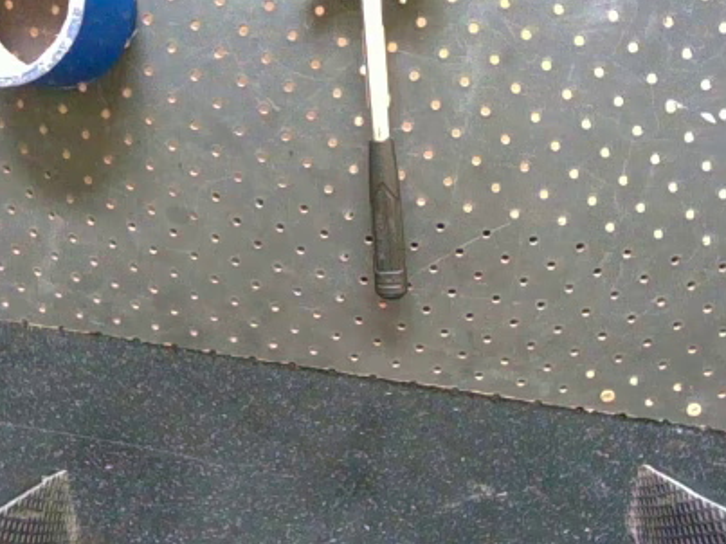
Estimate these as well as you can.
Operator: On which side, left or right, of the fingers is the black grip at pixel (x=390, y=280)?
Robot: right
Operator: On which side, left or right, of the fingers is the tape roll at pixel (x=35, y=24)?
Robot: left
Operator: Quick check: fingertips to the black grip at pixel (x=390, y=280), along the approach axis, how far in centimetres? Digits only.
Robot: 21.8
Operator: In the gripper's own frame, what's the up/down move from the current aim to the tape roll at pixel (x=35, y=24) in centimetres? Digits only. Count down as positive.
Robot: -5.4
Operator: What is the forward (approach-axis) distance from the jaw tips to the tape roll at pixel (x=35, y=24) in centimetres? Digits only.
Robot: 26.3
